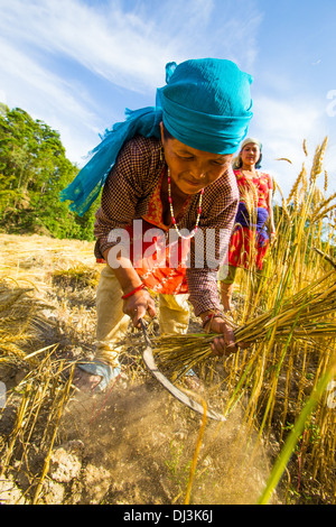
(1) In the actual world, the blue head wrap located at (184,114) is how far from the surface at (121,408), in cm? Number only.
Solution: 89.7
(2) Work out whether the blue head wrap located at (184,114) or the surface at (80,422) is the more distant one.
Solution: surface at (80,422)
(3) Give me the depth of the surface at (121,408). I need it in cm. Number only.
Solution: 106.0
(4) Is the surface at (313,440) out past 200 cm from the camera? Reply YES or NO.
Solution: NO
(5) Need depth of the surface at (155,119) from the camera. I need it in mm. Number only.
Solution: 935
